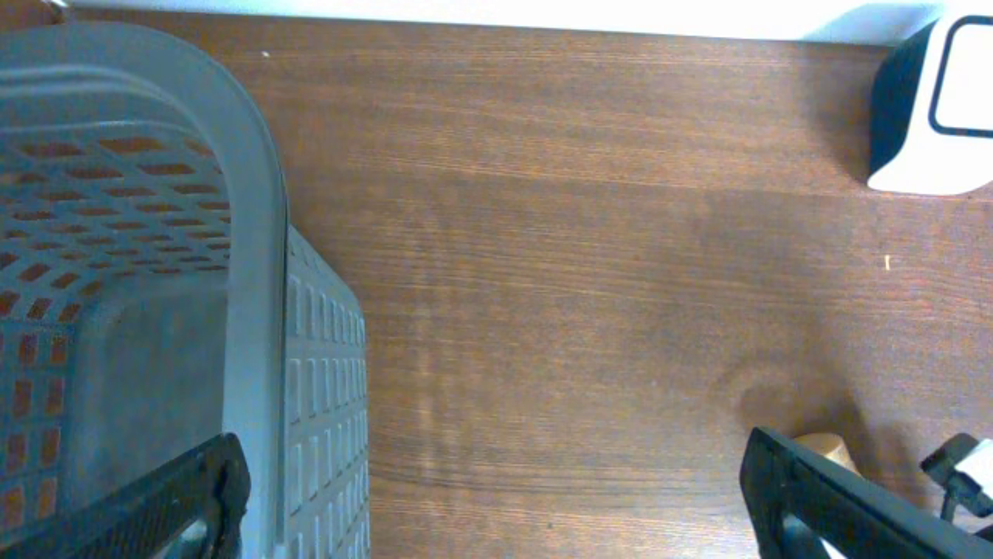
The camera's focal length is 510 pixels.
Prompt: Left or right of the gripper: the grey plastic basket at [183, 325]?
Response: My answer: left.

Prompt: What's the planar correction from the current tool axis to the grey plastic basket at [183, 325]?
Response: Move the gripper 271 millimetres left and 151 millimetres down.

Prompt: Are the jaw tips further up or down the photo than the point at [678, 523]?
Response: The jaw tips are further up in the photo.

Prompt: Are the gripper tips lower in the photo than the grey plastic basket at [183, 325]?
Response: Yes.

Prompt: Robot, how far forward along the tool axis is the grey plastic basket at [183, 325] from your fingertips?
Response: Around 298 millimetres forward.

